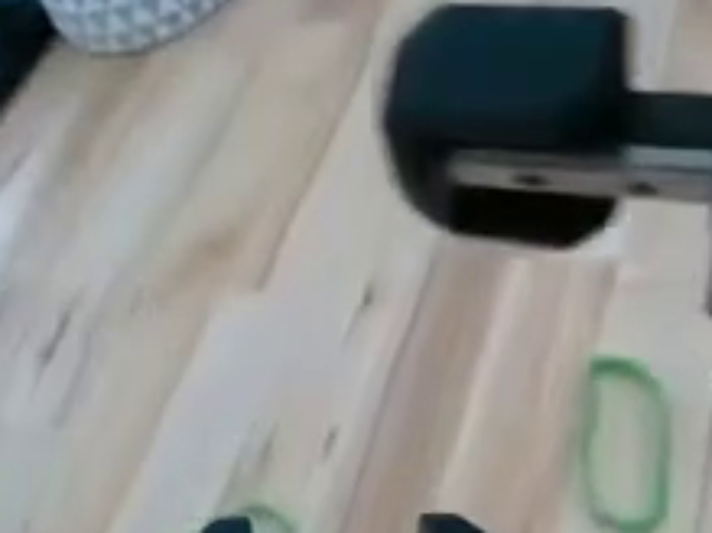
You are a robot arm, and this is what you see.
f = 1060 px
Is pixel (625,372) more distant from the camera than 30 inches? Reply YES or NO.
NO
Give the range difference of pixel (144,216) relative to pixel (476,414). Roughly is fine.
6 inches
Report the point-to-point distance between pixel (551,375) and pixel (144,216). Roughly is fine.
10 inches
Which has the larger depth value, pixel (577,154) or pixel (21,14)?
pixel (21,14)
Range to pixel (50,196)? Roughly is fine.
23 inches
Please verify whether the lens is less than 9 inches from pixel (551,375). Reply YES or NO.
NO
